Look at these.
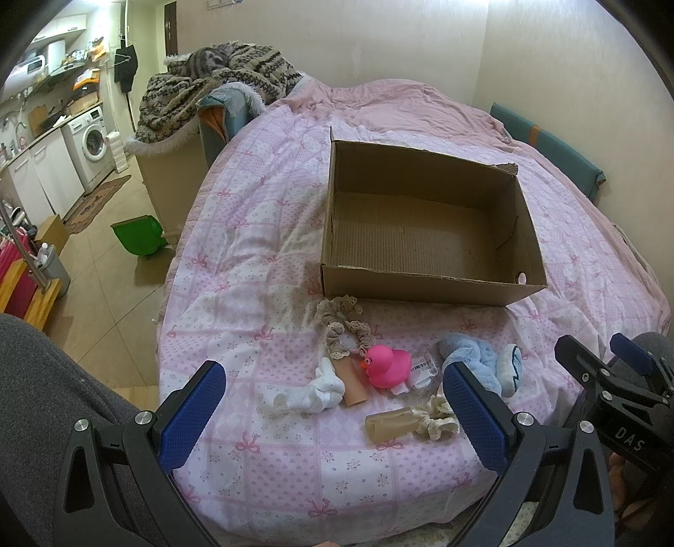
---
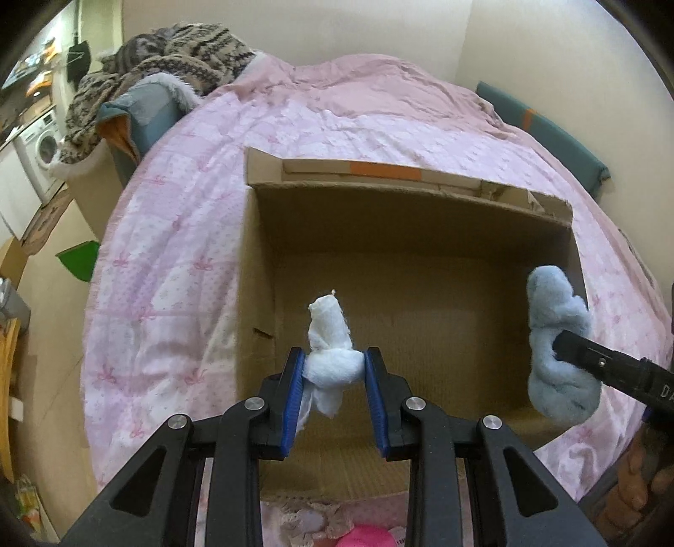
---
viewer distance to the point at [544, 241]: 20 centimetres
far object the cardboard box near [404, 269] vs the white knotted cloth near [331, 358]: the cardboard box
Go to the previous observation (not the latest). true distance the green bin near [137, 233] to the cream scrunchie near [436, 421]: 123 centimetres
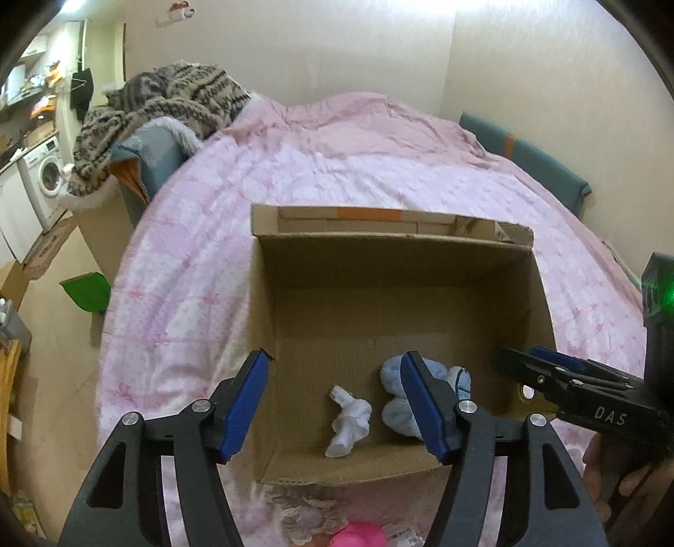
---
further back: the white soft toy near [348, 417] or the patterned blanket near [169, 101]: the patterned blanket
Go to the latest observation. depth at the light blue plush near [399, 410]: 22 centimetres
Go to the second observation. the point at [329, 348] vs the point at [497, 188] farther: the point at [497, 188]
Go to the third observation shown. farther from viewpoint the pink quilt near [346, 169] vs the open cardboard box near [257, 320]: the pink quilt
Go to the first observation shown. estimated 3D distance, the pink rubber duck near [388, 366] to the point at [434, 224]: 25 centimetres
